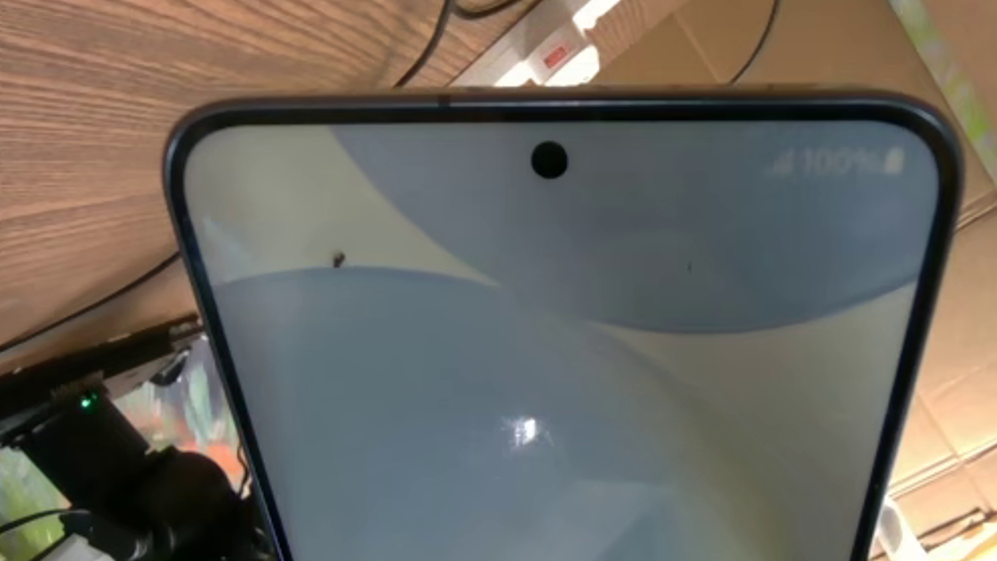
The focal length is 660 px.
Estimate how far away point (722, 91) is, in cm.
5.8
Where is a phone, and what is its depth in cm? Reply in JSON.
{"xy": [565, 298], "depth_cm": 6.6}
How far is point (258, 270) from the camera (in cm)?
6.6
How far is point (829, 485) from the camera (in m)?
0.076
